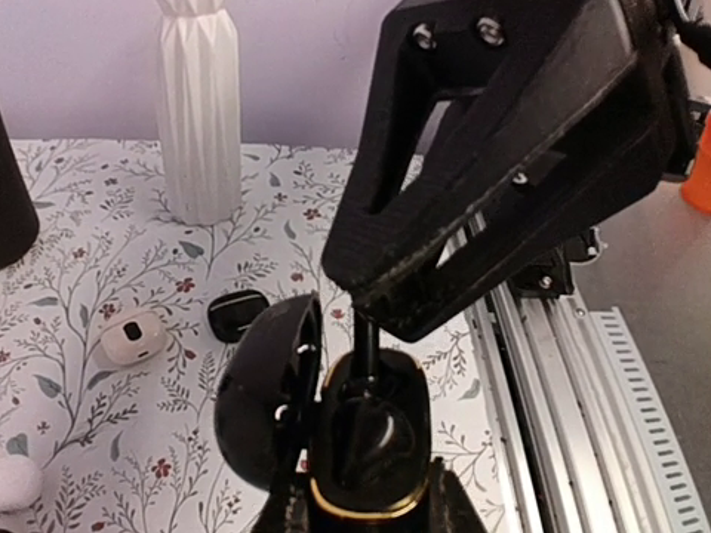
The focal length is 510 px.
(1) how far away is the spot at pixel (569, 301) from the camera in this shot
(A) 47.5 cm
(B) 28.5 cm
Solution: A
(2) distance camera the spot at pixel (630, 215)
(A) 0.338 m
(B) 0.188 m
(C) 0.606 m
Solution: C
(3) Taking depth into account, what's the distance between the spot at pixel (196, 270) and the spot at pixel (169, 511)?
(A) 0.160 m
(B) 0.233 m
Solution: B
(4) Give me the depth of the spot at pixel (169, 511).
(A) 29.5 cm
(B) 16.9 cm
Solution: A
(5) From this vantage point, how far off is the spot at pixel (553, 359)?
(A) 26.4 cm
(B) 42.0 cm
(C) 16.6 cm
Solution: B
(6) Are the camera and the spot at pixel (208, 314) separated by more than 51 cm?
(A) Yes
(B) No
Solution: B
